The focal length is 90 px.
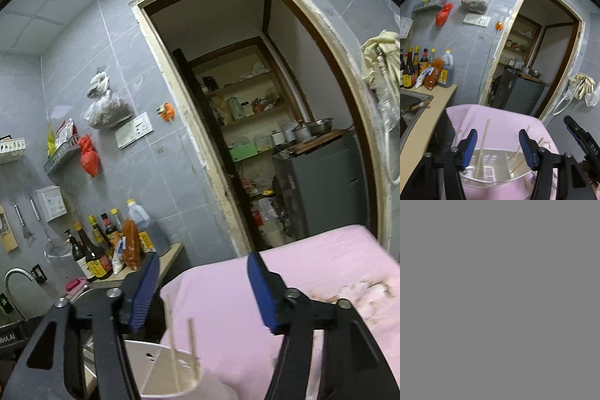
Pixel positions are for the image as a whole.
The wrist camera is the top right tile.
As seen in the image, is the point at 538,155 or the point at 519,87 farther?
the point at 519,87

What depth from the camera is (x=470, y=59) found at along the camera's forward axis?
59.1cm

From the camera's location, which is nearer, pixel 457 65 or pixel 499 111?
pixel 499 111

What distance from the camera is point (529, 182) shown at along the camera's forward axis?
22.1 cm

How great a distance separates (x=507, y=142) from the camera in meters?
0.368

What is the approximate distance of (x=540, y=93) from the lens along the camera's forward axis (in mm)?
1307

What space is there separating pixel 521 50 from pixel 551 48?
71.2 cm

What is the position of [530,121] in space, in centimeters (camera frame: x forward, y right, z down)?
(55.1, 18.7, 13.0)

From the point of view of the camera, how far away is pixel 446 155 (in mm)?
61

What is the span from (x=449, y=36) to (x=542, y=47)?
164.9 cm

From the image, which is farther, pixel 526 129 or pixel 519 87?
pixel 519 87

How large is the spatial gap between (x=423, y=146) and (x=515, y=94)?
112.6 cm

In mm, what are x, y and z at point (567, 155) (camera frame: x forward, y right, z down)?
(57, 61, 47)

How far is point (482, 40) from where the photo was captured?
1.779 ft

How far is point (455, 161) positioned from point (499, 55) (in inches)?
26.88

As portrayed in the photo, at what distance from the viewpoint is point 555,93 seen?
0.883m

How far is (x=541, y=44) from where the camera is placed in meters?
1.515
